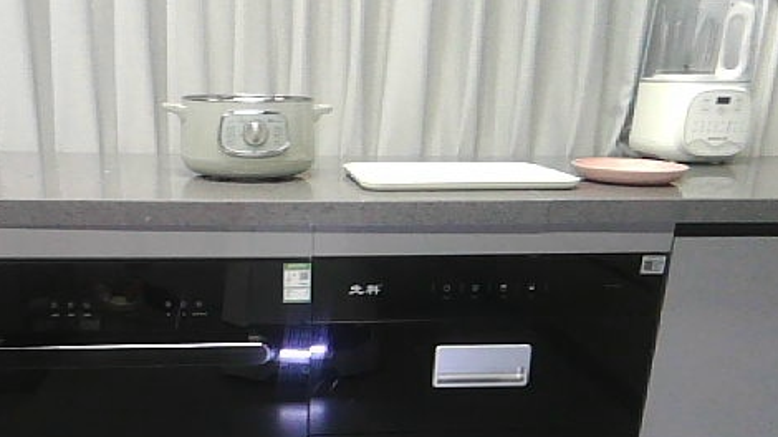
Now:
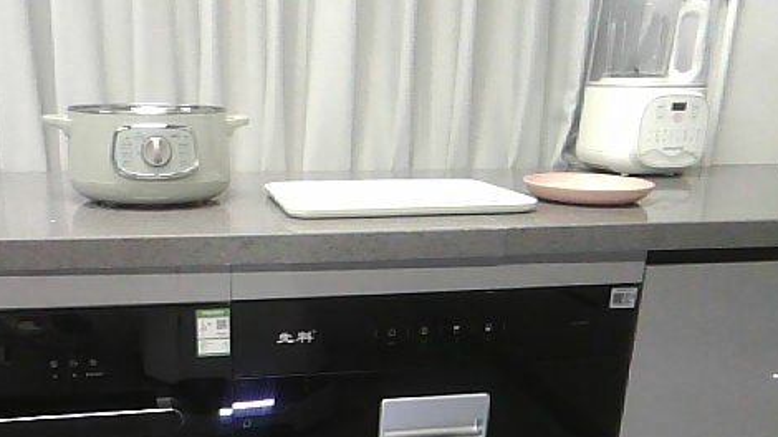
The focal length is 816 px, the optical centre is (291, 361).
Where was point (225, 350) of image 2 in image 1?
[306, 297]
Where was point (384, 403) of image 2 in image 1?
[439, 349]
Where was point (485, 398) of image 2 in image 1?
[528, 348]
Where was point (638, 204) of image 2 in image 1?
[673, 185]
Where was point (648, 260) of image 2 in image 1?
[676, 232]
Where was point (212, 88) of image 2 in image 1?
[301, 80]
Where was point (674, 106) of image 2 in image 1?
[719, 100]
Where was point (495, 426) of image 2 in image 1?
[536, 374]
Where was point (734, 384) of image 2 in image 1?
[756, 347]
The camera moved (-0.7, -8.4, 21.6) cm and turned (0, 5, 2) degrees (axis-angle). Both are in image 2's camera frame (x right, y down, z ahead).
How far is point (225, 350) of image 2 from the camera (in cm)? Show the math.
Match in image 1: (306, 297)
Lens distortion: small
With the camera's turn undone = (306, 297) rotated by (0, -5, -2) degrees = (232, 298)
Disparity in y = 298 − 350 = -52 px
Pixels from centre = 298 − 361 = -63 px
Depth = (focal length × move down − pixels from centre × move ahead) ÷ disparity = (816 × (-8.4) − (-63) × 21.6) ÷ (-52) = (-6854.4 − (-1360.8)) ÷ (-52) = -5493.6 ÷ (-52) = 105.6 cm
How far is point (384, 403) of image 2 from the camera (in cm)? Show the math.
Match in image 1: (439, 349)
Lens distortion: small
With the camera's turn undone = (439, 349) rotated by (0, -5, -2) degrees = (366, 345)
Disparity in y = 345 − 403 = -58 px
Pixels from centre = 345 − 361 = -16 px
Depth = (focal length × move down − pixels from centre × move ahead) ÷ disparity = (816 × (-8.4) − (-16) × 21.6) ÷ (-58) = (-6854.4 − (-345.6)) ÷ (-58) = -6508.8 ÷ (-58) = 112.2 cm
